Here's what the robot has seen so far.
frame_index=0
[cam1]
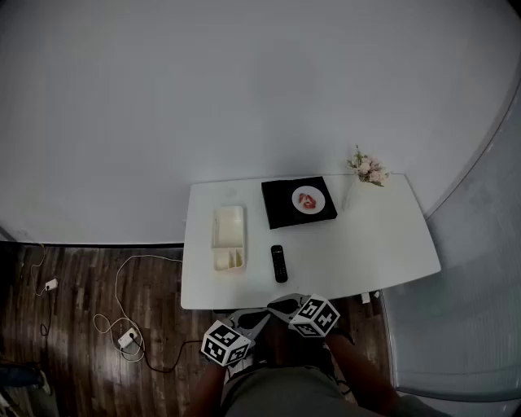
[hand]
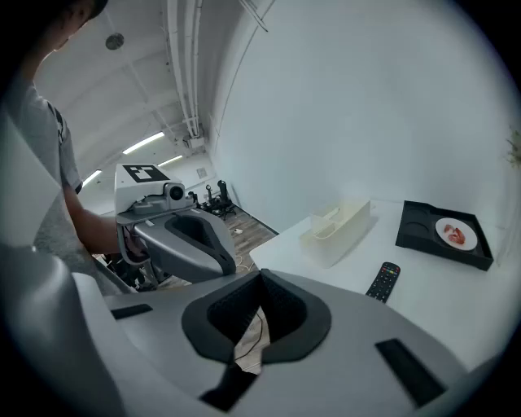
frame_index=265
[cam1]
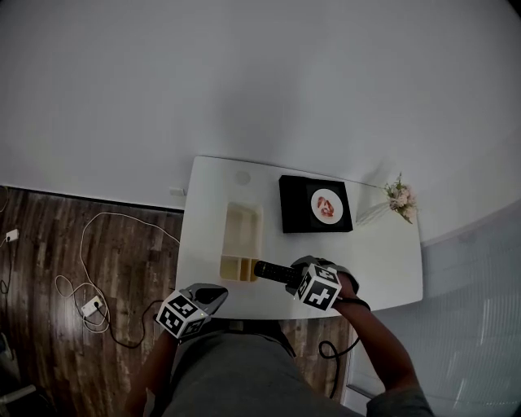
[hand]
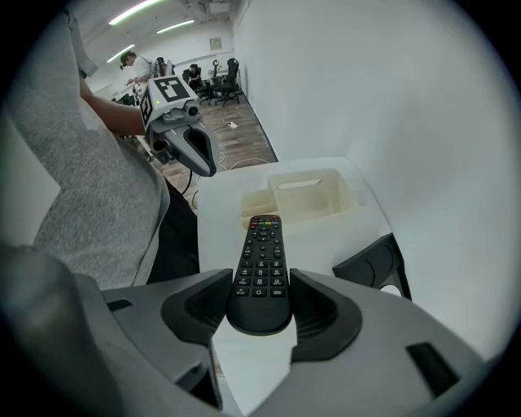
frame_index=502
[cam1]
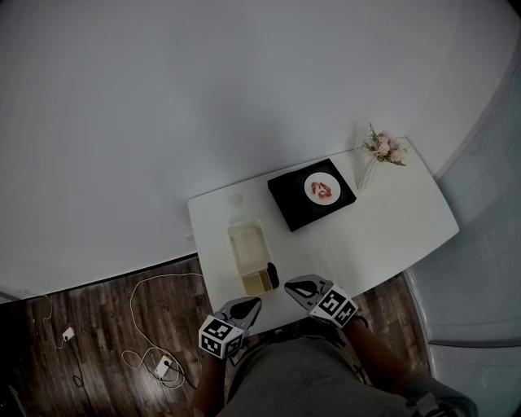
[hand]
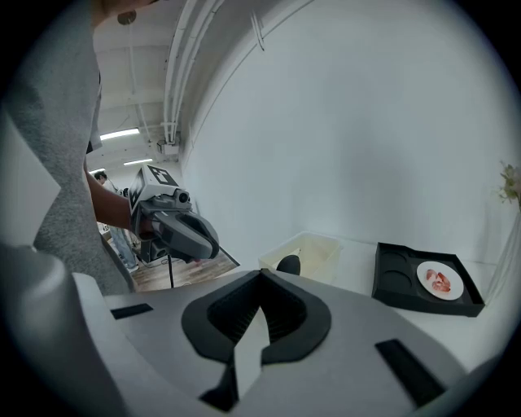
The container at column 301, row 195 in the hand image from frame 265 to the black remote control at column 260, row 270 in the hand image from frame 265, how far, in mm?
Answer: approximately 283 mm
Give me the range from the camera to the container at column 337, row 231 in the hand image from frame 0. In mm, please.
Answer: approximately 259 mm
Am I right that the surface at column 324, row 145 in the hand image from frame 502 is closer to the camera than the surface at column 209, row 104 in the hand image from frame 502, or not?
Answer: yes
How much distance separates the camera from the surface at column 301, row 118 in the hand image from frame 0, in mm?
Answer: approximately 654 mm
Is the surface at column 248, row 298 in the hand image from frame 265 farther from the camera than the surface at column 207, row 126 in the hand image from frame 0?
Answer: no
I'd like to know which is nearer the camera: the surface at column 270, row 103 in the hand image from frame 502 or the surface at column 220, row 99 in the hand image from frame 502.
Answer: the surface at column 270, row 103 in the hand image from frame 502
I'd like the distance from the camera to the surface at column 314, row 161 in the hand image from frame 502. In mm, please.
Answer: approximately 509 mm
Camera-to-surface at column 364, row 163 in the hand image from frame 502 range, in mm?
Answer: approximately 352 mm
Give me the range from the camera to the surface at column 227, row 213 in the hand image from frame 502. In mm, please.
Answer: approximately 1412 mm
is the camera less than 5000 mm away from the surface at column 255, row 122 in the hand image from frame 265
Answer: yes
